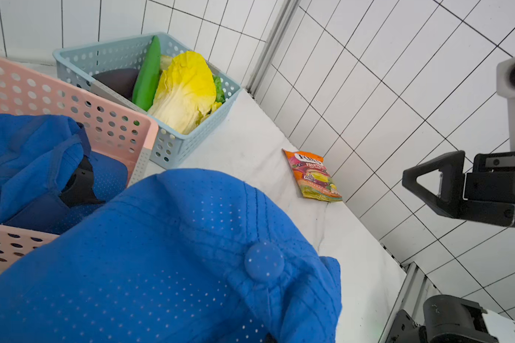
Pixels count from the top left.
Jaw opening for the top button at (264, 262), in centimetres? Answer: 1.5
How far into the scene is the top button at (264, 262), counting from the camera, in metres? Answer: 0.093
